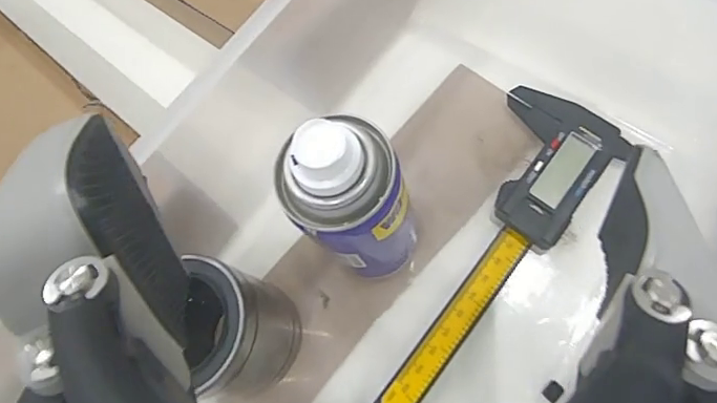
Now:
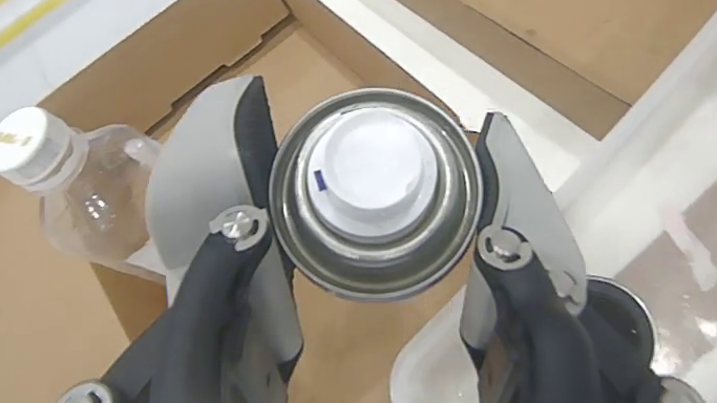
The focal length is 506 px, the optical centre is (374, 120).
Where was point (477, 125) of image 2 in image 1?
[166, 96]
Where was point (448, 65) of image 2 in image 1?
[144, 33]
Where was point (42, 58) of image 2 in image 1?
out of view
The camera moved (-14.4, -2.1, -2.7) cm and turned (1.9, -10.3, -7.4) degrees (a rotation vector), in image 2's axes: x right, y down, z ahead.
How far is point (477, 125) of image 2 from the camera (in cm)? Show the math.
Match in image 1: (166, 96)
Lens distortion: small
Without the rotation = (166, 96) rotated by (-1.9, 10.3, 7.4) degrees = (269, 94)
Disparity in x = 269 - 477 = -208 px
Pixels from centre = 269 - 374 = -105 px
Depth = (focal length * move right - pixels from centre * move ahead) / disparity = (506 * (-14.4) - (-105) * (-2.7)) / (-208) = (-7286.4 - 283.5) / (-208) = -7569.9 / (-208) = 36.4 cm
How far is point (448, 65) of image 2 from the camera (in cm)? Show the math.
Match in image 1: (144, 33)
Lens distortion: small
Without the rotation = (144, 33) rotated by (-1.9, 10.3, 7.4) degrees = (258, 33)
Disparity in x = 258 - 448 = -190 px
Pixels from centre = 258 - 374 = -116 px
Depth = (focal length * move right - pixels from centre * move ahead) / disparity = (506 * (-14.4) - (-116) * (-2.7)) / (-190) = (-7286.4 - 313.2) / (-190) = -7599.6 / (-190) = 40.0 cm
